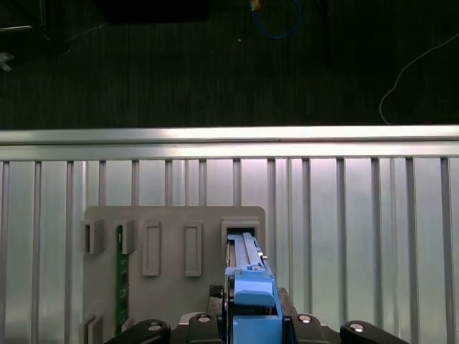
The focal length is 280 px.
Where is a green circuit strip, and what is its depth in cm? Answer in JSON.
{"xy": [122, 275], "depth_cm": 30.4}
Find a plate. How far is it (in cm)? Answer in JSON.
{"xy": [173, 216], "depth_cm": 31.9}
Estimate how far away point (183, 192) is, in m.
0.329
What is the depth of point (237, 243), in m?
0.226
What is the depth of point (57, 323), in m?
0.327
